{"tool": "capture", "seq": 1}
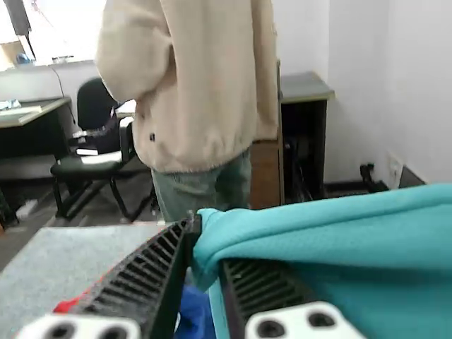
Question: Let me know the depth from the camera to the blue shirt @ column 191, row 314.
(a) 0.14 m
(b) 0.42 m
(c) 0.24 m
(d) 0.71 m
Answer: (b)

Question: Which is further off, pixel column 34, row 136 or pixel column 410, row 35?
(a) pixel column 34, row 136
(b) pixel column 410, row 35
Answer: (a)

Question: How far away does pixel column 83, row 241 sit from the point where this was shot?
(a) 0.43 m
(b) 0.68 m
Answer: (b)

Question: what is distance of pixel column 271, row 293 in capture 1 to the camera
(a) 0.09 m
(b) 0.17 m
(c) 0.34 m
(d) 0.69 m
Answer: (a)

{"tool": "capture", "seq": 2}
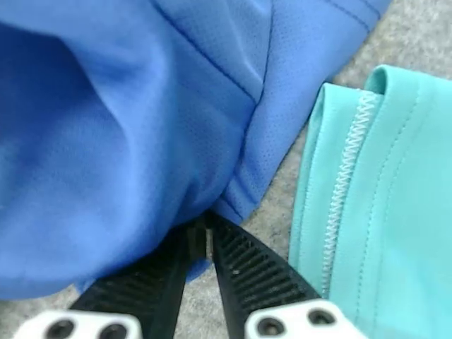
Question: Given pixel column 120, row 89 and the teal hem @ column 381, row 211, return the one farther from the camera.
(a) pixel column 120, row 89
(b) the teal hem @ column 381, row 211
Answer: (b)

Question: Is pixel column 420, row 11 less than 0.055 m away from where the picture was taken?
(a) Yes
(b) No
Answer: (b)

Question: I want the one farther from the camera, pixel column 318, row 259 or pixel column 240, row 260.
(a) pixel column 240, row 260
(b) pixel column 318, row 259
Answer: (b)

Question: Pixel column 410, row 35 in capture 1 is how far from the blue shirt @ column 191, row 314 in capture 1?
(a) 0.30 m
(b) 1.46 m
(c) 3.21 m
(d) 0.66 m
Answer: (b)

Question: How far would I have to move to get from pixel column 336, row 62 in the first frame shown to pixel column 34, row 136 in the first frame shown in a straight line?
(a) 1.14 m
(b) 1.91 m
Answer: (b)

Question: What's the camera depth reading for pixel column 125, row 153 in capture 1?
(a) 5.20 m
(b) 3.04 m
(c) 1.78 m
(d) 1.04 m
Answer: (c)

